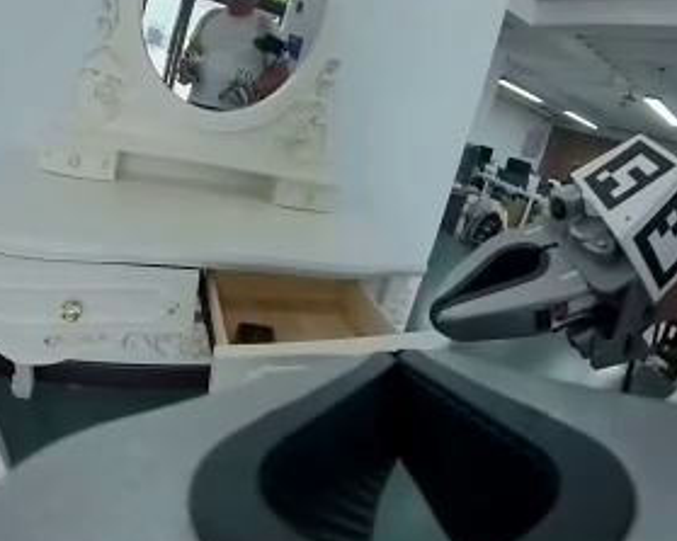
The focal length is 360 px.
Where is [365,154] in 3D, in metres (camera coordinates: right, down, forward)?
(0.082, -0.368, 1.115)

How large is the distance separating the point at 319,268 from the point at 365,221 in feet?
1.165

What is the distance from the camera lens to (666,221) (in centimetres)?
16.5

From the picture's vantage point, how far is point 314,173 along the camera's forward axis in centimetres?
101.5

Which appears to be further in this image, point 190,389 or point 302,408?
point 190,389

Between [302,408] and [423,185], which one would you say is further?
[423,185]

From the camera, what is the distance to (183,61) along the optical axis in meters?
0.797

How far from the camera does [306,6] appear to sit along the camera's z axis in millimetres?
833

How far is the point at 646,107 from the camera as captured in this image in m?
3.740

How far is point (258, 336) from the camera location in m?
0.667

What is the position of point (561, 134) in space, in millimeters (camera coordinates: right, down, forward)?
(3868, -2229, 5293)

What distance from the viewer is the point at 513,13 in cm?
272.0

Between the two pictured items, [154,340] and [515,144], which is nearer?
[154,340]

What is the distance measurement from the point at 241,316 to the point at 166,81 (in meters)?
0.608

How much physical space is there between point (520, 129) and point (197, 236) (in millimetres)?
5907

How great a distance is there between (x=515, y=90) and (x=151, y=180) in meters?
5.558

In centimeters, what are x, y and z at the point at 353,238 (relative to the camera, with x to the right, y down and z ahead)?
(3.5, -7.5, 88.9)

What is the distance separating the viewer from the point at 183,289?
621 millimetres

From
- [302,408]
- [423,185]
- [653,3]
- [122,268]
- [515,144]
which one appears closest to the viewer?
[302,408]

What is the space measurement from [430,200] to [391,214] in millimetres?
178

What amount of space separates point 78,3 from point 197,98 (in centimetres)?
37.0

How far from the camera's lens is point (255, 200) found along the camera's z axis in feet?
3.078

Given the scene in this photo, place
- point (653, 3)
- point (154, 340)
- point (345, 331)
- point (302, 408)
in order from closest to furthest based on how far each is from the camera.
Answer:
point (302, 408) < point (154, 340) < point (345, 331) < point (653, 3)
